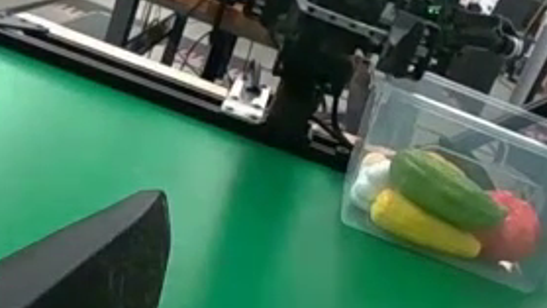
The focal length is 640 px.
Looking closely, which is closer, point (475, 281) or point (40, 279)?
point (40, 279)

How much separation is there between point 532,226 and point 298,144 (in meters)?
0.29

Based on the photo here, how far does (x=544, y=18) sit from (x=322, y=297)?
4.96 m

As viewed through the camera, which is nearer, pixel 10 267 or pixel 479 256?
pixel 10 267

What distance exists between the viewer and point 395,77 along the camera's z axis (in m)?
0.59

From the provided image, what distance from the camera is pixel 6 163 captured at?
20.40 inches

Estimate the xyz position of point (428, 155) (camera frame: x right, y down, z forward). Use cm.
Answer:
(14.8, 0.2, 59.3)

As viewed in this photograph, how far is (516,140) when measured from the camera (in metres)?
0.57

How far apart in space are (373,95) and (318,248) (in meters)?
0.15

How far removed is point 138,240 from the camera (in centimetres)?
9.5

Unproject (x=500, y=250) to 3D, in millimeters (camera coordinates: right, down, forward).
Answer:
(225, 95, 615)

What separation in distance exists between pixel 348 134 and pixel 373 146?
202mm

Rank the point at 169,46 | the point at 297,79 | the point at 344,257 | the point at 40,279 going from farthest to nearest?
the point at 169,46 → the point at 297,79 → the point at 344,257 → the point at 40,279

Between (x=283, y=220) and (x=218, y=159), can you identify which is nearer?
(x=283, y=220)

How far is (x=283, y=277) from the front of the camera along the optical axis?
1.645 ft

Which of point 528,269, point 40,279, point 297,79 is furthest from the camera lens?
point 297,79

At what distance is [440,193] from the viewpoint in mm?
603

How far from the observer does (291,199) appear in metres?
0.64

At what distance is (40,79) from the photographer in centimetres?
70.6

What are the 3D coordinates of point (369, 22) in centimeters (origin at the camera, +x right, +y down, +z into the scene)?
(9.2, -12.5, 59.2)

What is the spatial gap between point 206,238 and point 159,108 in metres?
0.28

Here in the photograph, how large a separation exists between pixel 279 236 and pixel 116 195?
0.460 feet

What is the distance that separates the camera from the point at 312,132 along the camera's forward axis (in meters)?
0.79
